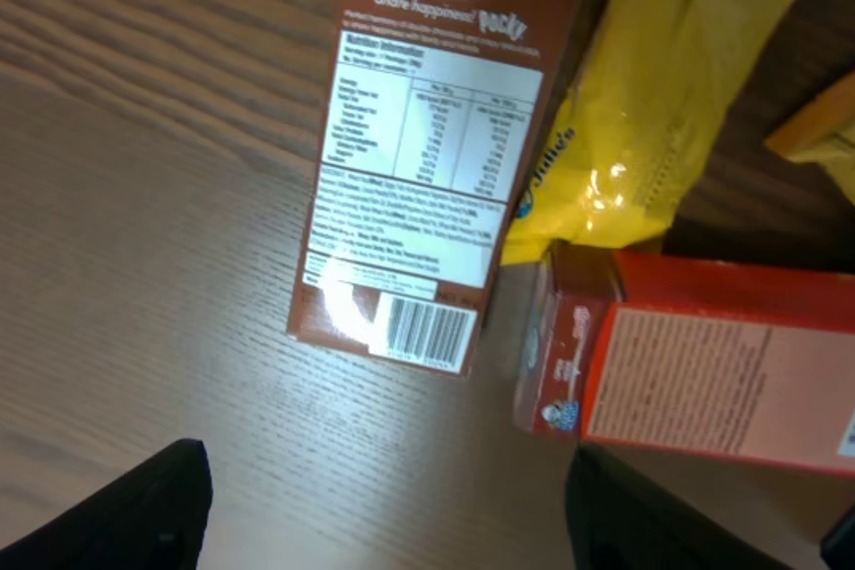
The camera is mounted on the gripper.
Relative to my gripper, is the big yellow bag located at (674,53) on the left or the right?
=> Right!
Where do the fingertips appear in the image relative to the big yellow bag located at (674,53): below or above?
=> In the image, the fingertips are below the big yellow bag located at (674,53).
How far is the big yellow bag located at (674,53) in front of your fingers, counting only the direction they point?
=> 10.1 cm or so.
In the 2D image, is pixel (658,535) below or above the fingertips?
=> In the 2D image, pixel (658,535) is below the fingertips.
